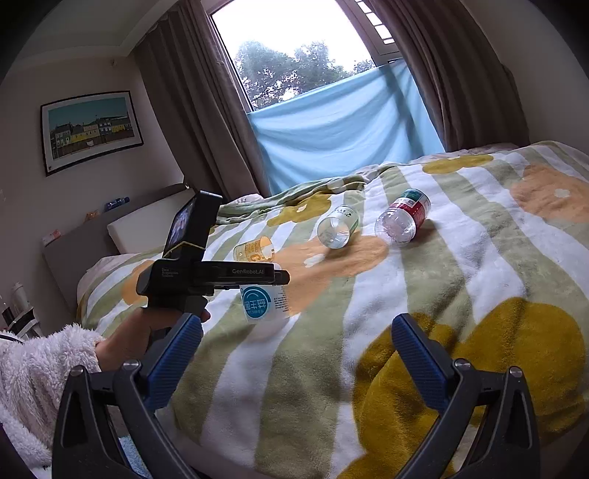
Prompt: Along the viewing direction, how far away is the blue cloth at pixel (x=342, y=129)?
Response: 44.4 inches

Prompt: Check whether the distance from the camera to the spot at (x=137, y=248) exceeds 49 inches.
Response: no

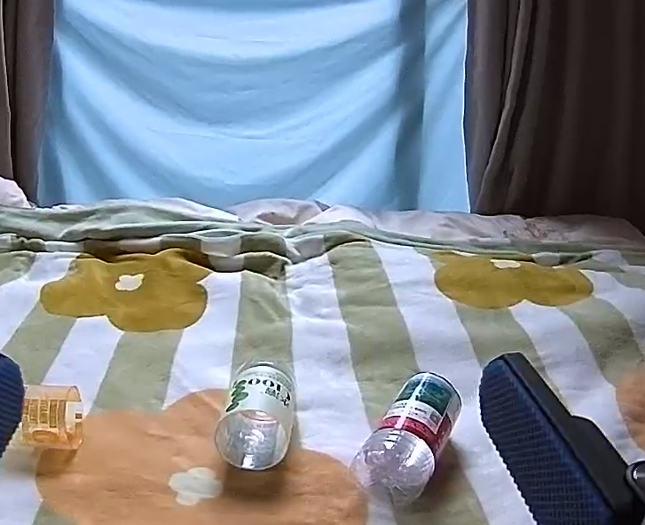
Prompt: Along the viewing direction, how far away is the spot at (x=319, y=460)?
Response: 17.7 inches

Prompt: Check whether the distance from the camera to the red-and-green-label bottle at pixel (x=412, y=438) exceeds 9 inches.
Response: yes

